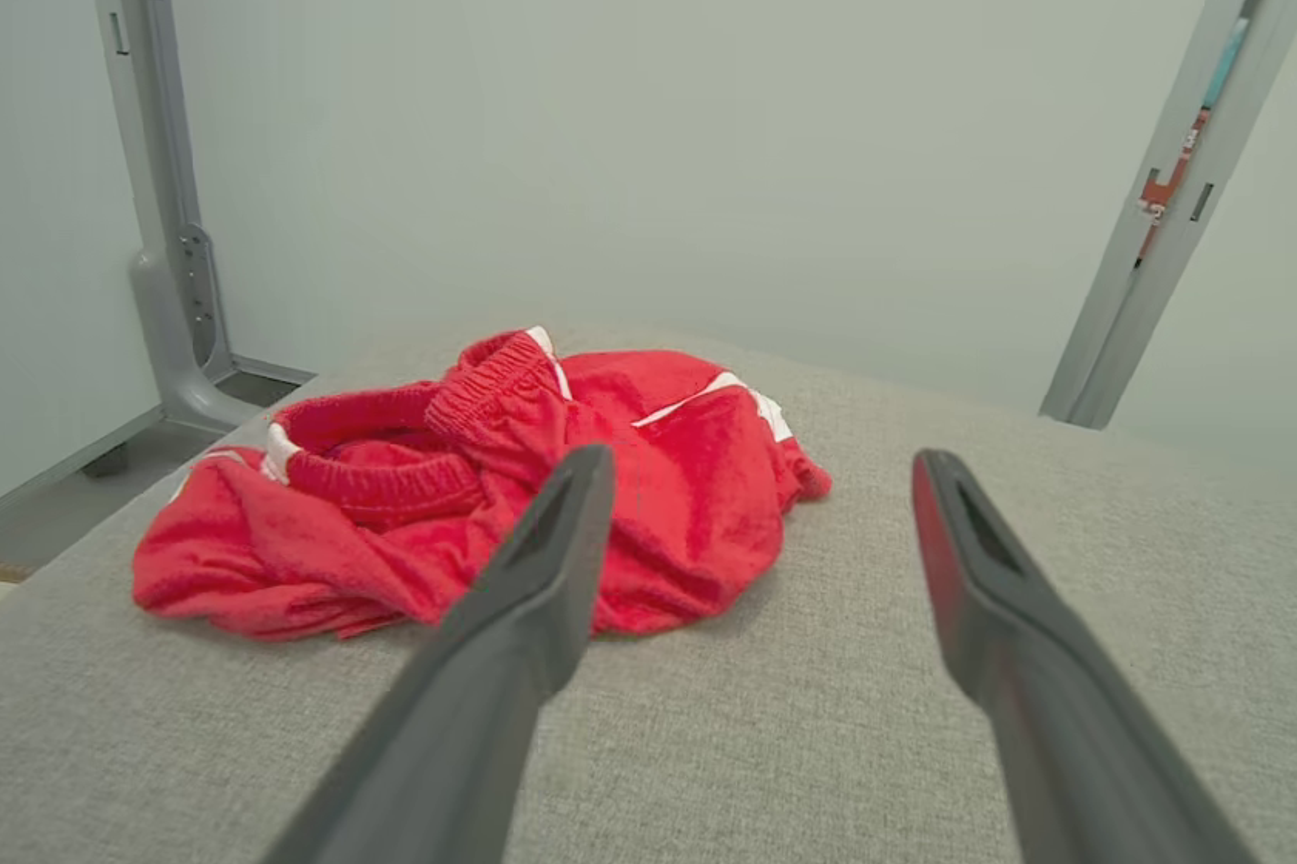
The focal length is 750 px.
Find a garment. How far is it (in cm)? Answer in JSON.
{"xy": [444, 505], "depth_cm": 27.3}
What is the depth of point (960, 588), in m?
0.081
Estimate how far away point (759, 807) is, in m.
0.218
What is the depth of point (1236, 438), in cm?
77.4
